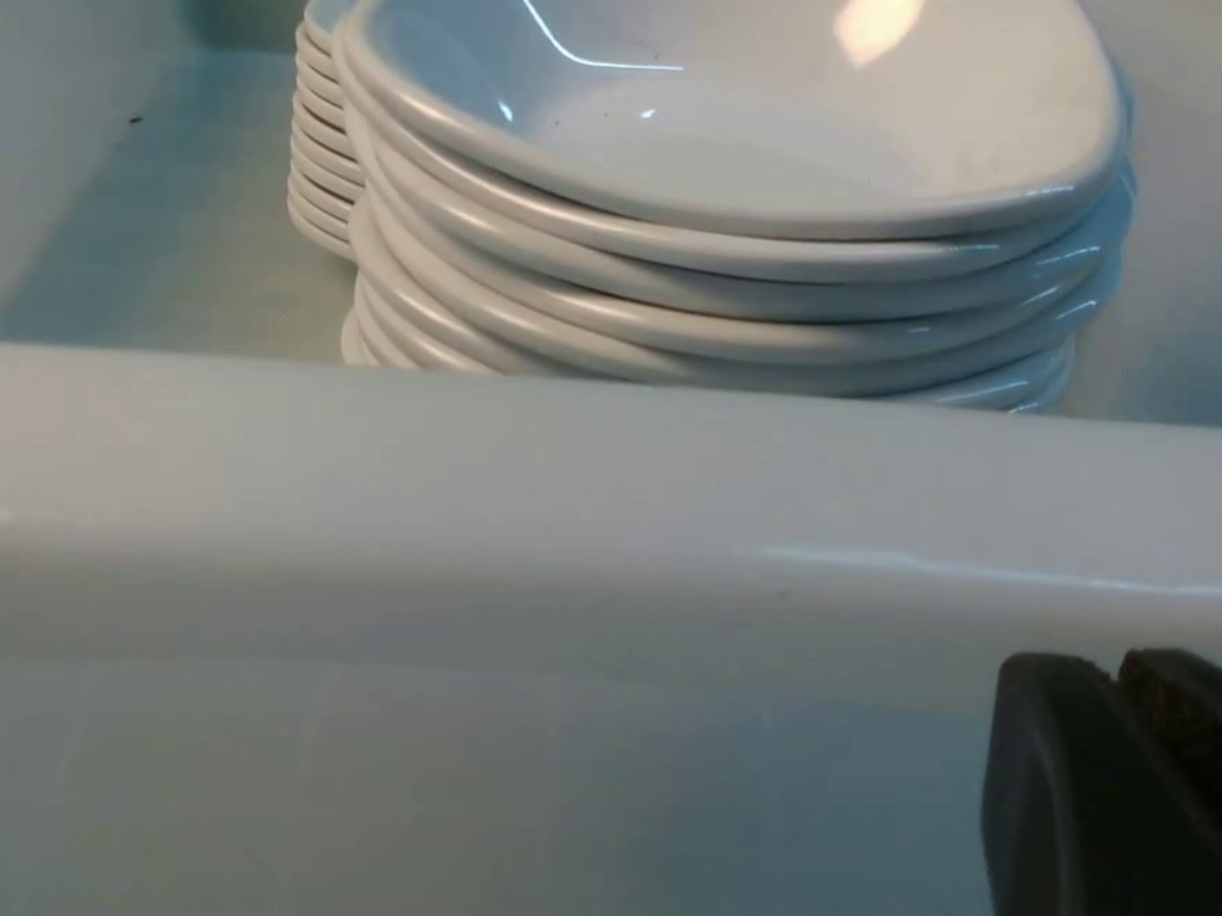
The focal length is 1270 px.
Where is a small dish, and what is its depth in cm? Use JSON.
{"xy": [937, 127], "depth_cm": 23.5}
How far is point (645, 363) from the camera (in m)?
0.179
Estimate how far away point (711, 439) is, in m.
0.141
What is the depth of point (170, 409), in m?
0.137
